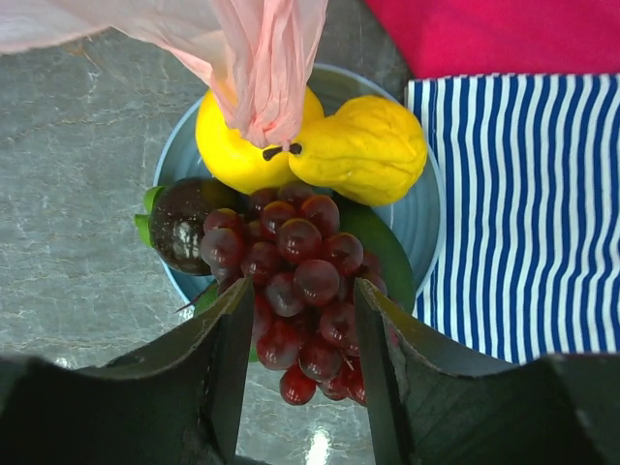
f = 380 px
Q: Say whether the spot seen at x=266, y=68 is located less than 70 mm from the camera that shot this. Yes or no?
A: no
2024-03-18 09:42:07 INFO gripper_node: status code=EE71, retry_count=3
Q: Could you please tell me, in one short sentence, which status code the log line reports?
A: The log line reports the status code EE71.
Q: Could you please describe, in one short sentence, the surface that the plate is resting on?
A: The plate is resting on a grey surface with a mottled, streaky look.
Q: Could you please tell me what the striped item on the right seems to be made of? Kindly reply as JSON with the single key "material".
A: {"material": "fabric"}
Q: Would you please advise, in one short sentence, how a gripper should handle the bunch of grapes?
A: Please grip the bunch gently and lift it slowly so that the grapes aren't squashed or pulled loose.
